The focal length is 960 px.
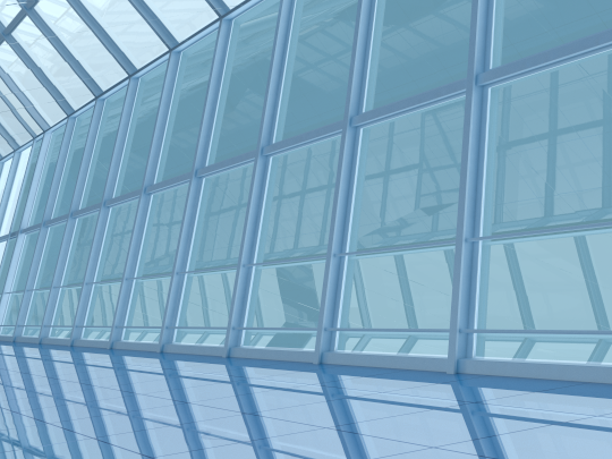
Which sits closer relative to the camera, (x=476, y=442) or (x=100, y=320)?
(x=476, y=442)

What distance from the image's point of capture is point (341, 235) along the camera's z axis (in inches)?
387

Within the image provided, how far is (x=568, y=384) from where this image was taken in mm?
6677

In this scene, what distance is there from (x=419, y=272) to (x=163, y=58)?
28217mm

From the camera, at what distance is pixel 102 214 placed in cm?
1691

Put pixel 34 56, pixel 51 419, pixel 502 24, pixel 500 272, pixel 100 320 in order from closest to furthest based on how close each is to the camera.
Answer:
pixel 51 419 → pixel 34 56 → pixel 100 320 → pixel 500 272 → pixel 502 24

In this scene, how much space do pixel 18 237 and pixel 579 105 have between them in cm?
3617

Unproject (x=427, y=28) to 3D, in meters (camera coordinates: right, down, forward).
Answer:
(6.03, -9.57, 46.75)

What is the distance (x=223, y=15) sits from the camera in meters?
13.7

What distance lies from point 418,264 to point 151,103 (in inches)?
541

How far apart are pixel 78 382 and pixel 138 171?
25.1 metres

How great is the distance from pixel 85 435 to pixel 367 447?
6.47ft

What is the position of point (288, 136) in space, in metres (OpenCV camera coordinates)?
(-0.66, -3.61, 38.83)

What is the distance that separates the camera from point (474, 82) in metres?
8.22

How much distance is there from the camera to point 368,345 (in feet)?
132

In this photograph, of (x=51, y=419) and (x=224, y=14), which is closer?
(x=51, y=419)

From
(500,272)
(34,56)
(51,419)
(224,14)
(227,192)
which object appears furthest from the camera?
(500,272)

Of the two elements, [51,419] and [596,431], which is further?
[51,419]

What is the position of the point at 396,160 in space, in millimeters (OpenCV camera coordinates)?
(3936, -3017, 43185)

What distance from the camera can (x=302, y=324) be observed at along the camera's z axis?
37.1 meters

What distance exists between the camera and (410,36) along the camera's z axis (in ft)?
151

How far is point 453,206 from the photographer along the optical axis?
1781 inches

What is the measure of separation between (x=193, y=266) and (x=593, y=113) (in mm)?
26962
